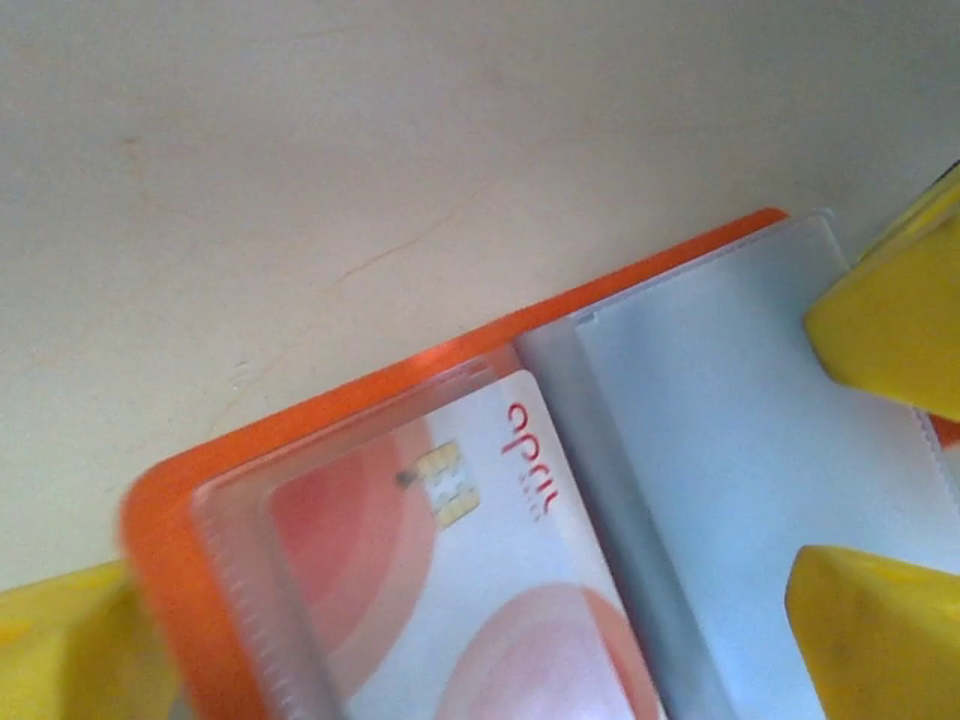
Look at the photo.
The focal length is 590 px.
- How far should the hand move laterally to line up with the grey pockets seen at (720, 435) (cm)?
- About 4.7 centimetres right.
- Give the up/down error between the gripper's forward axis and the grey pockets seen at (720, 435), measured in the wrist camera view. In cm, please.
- 0.7 centimetres up relative to the gripper axis.
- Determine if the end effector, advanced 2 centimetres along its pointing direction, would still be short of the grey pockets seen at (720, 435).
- yes
